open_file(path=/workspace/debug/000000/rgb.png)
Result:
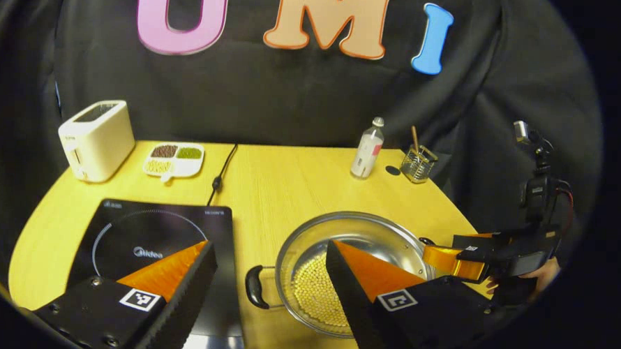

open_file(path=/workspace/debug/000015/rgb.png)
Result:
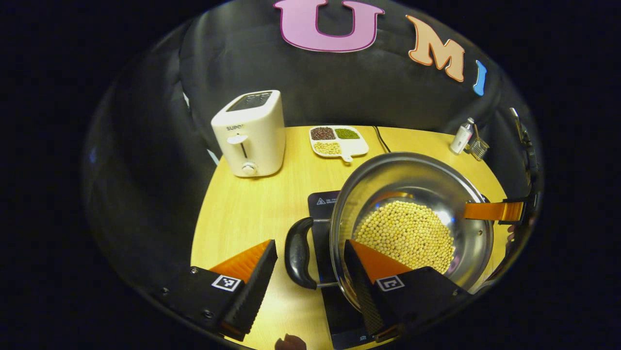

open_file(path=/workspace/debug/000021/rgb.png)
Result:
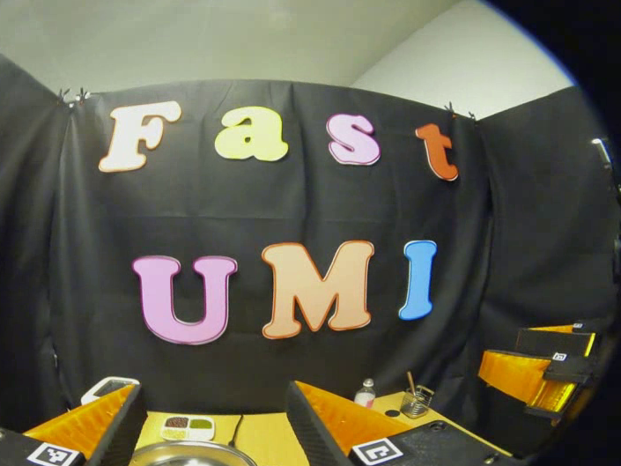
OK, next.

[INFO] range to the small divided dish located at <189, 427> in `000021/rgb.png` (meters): 0.562
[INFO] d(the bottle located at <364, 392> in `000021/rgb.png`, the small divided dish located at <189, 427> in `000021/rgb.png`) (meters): 0.520
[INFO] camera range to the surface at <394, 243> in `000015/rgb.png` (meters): 0.168
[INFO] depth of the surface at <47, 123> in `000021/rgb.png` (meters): 0.579
